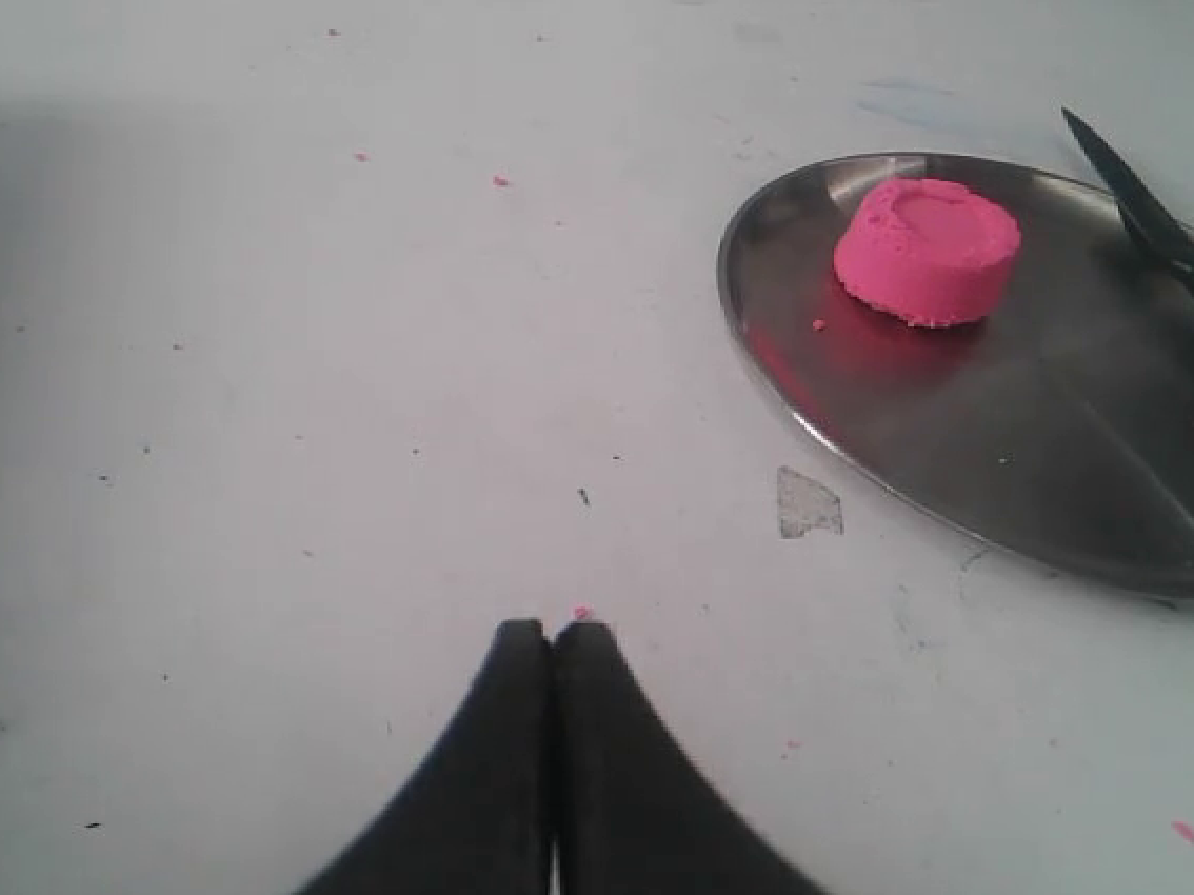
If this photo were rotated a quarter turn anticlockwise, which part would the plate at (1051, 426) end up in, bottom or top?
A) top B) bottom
A)
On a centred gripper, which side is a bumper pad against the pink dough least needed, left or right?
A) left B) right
A)
